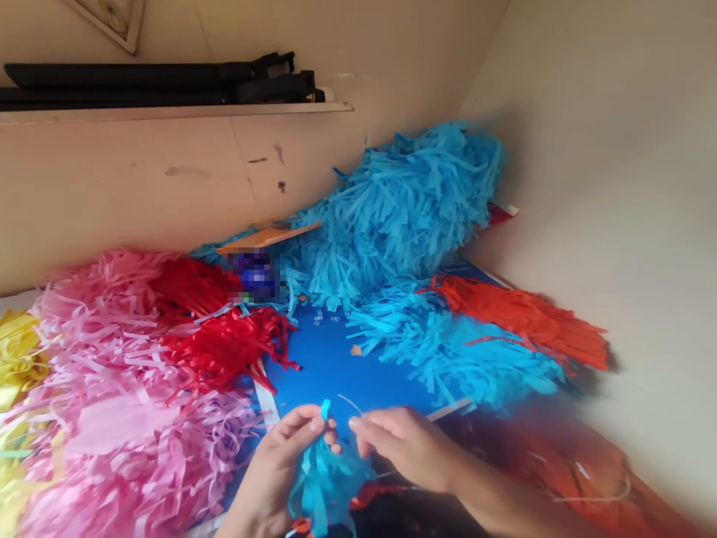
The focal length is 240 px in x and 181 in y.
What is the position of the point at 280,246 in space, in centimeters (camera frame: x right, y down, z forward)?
(-17.7, -6.8, 51.6)

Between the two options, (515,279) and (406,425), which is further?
(515,279)

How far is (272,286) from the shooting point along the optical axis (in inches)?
19.89

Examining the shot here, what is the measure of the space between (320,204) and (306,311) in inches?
12.35

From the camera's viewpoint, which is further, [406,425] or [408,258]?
[408,258]

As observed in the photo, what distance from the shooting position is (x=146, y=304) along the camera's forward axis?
42.2 centimetres

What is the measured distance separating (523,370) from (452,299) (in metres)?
0.188

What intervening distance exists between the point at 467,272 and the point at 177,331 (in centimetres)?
69.0

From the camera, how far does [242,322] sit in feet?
1.418

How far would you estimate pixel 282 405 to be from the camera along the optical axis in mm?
359

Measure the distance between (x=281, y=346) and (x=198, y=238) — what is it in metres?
0.414

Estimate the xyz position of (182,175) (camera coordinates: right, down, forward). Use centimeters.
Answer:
(-32.8, -23.1, 40.0)

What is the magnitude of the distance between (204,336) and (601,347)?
726 mm

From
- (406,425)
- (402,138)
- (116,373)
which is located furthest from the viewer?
(402,138)

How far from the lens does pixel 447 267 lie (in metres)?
0.646

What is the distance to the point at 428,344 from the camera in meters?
0.463

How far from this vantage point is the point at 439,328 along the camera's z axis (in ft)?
1.579

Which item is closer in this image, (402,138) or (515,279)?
(402,138)

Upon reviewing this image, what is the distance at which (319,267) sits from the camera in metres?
0.499

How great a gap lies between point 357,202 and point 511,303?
1.420 ft

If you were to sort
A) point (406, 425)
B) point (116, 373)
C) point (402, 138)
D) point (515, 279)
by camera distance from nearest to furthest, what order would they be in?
point (406, 425)
point (116, 373)
point (402, 138)
point (515, 279)

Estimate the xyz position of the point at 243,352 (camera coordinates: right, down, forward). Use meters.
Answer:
(-0.207, 0.200, 0.400)

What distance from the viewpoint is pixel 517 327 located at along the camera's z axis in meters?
0.499
